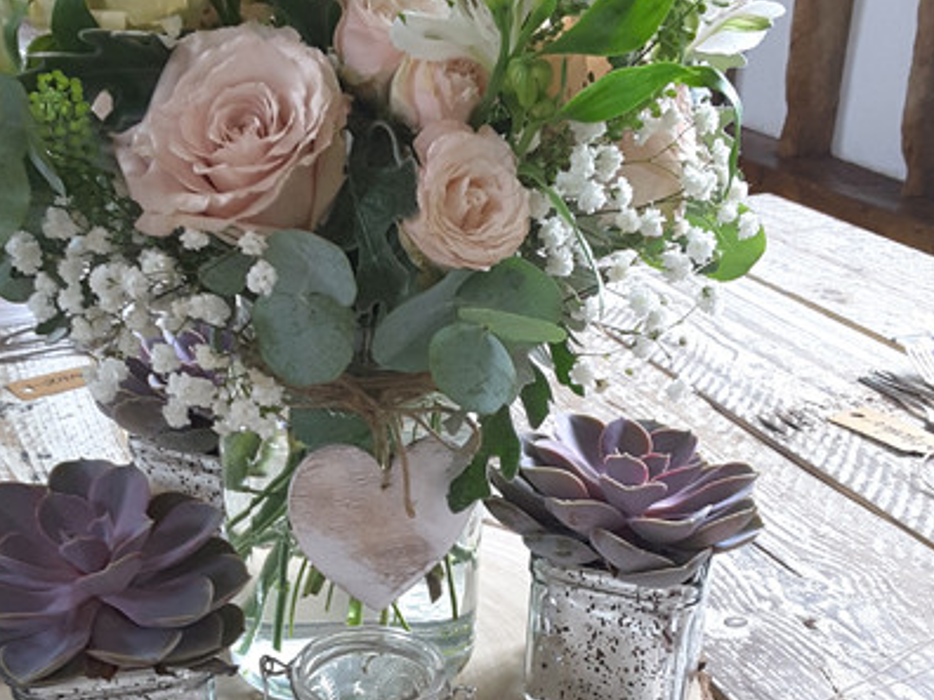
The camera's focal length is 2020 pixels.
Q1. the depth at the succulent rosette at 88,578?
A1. Roughly 73.6 centimeters.

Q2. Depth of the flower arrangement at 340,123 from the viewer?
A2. Looks like 69.0 centimeters.

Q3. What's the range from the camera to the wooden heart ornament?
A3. 76.8 centimeters or so.

